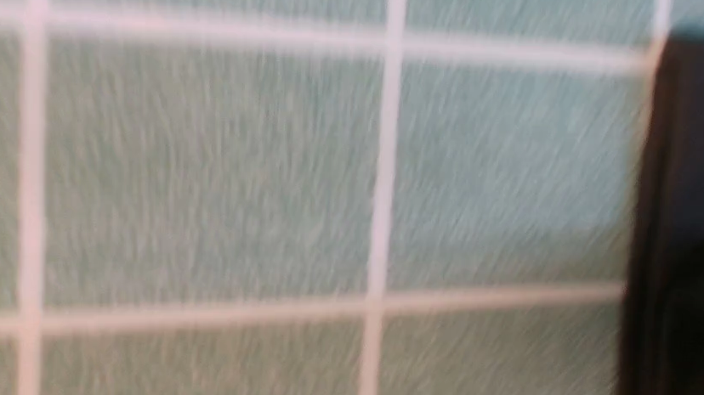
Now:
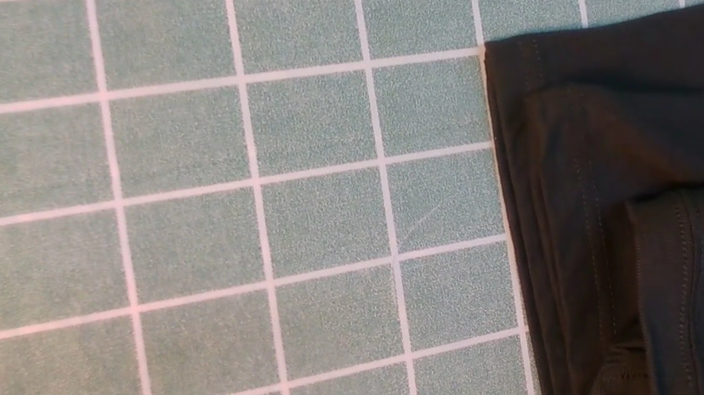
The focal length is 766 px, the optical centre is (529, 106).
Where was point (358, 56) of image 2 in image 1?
[374, 23]
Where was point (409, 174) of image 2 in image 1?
[438, 334]
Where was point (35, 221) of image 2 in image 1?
out of view
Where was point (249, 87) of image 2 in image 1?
[57, 48]
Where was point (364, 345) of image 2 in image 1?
out of view
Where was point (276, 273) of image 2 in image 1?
out of view
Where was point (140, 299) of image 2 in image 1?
out of view
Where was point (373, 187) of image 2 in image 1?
[346, 357]
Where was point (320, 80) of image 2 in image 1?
[265, 66]
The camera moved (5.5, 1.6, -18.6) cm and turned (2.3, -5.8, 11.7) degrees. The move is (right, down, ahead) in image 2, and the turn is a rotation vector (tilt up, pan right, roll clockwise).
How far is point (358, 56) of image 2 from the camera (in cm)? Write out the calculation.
In image 1: (374, 23)
Lens distortion: small
With the camera's turn undone = (374, 23) rotated by (-2.3, 5.8, -11.7) degrees = (443, 80)
Parallax in x = 443 - 358 = 85 px
Pixels from centre = 443 - 529 = -86 px
Depth = (focal length * move right - pixels from centre * move ahead) / parallax = (766 * 5.5 - (-86) * (-18.6)) / 85 = (4213 - 1599.6) / 85 = 2613.4 / 85 = 30.7 cm
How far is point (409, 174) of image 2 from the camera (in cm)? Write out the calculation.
In image 1: (438, 334)
Lens distortion: small
With the camera's turn undone = (438, 334) rotated by (-2.3, 5.8, -11.7) degrees = (566, 373)
Parallax in y = 373 - 174 = 199 px
Pixels from centre = 373 - 106 = 267 px
Depth = (focal length * move down - pixels from centre * move ahead) / parallax = (766 * 1.6 - 267 * (-18.6)) / 199 = (1225.6 - (-4966.2)) / 199 = 6191.8 / 199 = 31.1 cm
